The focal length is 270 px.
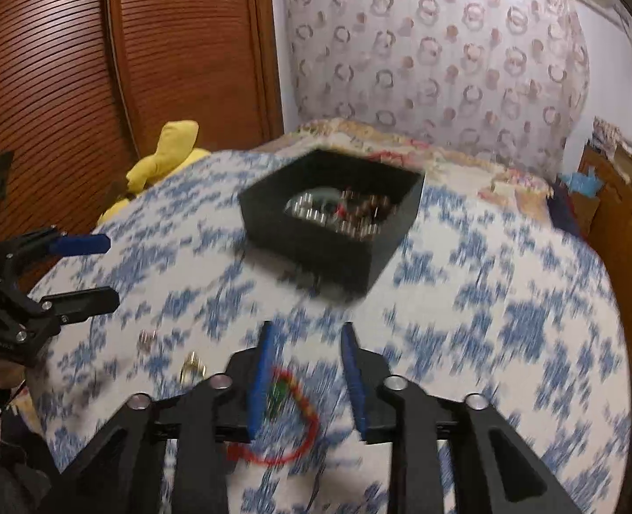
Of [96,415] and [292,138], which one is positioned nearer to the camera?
[96,415]

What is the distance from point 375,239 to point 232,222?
0.182m

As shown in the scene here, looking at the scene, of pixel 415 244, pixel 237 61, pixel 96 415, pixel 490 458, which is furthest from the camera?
pixel 237 61

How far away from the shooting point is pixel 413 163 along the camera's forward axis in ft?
3.506

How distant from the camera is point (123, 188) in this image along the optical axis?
1.683 feet

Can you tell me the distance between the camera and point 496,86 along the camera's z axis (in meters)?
1.291

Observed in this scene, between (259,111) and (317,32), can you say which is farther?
(317,32)

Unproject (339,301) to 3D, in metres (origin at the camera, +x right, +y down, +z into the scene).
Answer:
(0.018, 0.035, 0.208)

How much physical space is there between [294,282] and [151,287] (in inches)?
5.48

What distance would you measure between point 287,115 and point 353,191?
7.223ft

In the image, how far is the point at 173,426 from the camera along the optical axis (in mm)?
55

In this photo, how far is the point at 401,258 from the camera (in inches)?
9.46

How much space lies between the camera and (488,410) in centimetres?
5.9

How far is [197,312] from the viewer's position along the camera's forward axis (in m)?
0.204

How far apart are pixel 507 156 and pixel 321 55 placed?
161.0 cm

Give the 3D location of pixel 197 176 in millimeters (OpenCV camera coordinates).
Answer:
(-193, -133, 404)

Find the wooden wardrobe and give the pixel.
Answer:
(88, 76)

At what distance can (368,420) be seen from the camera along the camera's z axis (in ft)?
0.210
